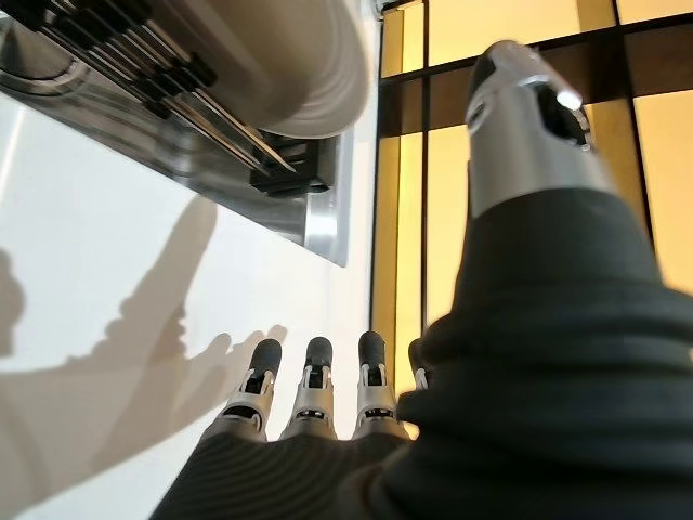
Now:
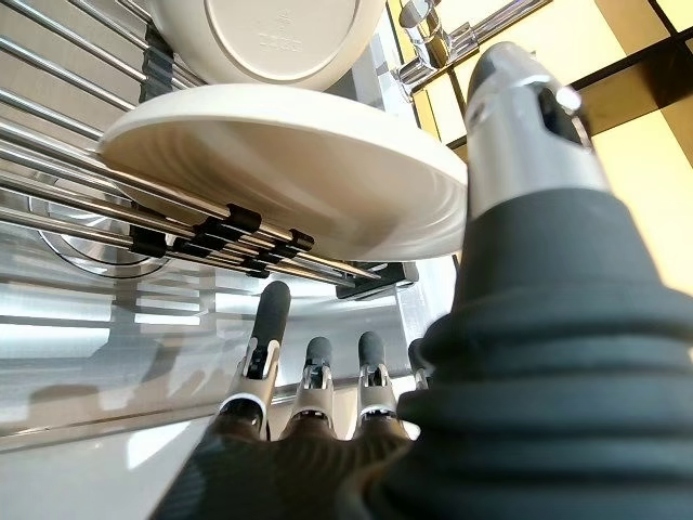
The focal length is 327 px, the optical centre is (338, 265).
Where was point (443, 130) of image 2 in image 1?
[403, 59]
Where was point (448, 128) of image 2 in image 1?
[408, 58]
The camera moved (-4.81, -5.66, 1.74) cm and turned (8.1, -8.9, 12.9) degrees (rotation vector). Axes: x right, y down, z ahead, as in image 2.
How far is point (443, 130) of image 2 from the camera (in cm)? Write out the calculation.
Same point in image 1: (403, 59)
Lens distortion: small
Corrected for the turn = (403, 59) rotated by (-8.1, 8.9, -12.9) degrees = (409, 99)
Shift in x = 409 - 443 = -34 px
Pixels from centre = 409 - 338 = 71 px
Depth = (focal length · move right - pixels from centre · move ahead) / shift = (327 · (-4.81) - 71 · 1.74) / (-34) = (-1572.87 - 123.54) / (-34) = -1696.41 / (-34) = 49.9 cm
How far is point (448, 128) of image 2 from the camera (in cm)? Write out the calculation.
Same point in image 1: (408, 58)
Lens distortion: small
Corrected for the turn = (408, 58) rotated by (-8.1, 8.9, -12.9) degrees = (413, 97)
Shift in x = 413 - 448 = -35 px
Pixels from centre = 413 - 338 = 75 px
Depth = (focal length · move right - pixels from centre · move ahead) / shift = (327 · (-4.81) - 75 · 1.74) / (-35) = (-1572.87 - 130.5) / (-35) = -1703.37 / (-35) = 48.7 cm
